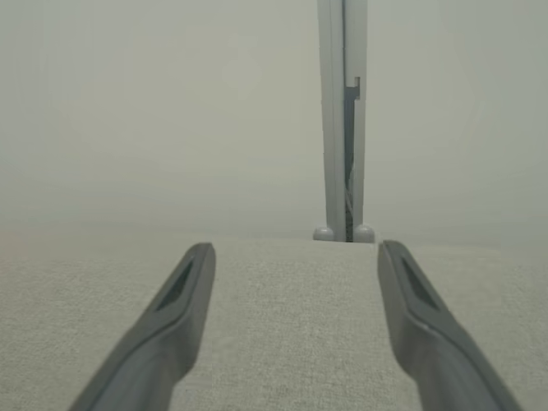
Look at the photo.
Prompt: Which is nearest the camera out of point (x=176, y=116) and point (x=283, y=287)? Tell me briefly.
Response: It's point (x=283, y=287).

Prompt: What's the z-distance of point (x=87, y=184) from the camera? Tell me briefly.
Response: Roughly 84.4 cm from the viewpoint.

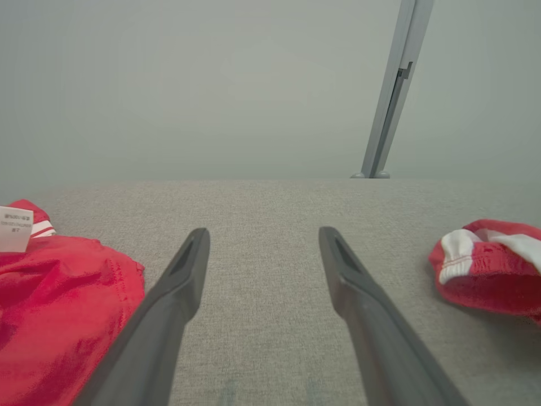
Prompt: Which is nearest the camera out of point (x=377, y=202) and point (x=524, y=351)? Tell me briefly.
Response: It's point (x=524, y=351).

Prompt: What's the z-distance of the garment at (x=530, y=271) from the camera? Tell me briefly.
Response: Roughly 16.5 cm from the viewpoint.

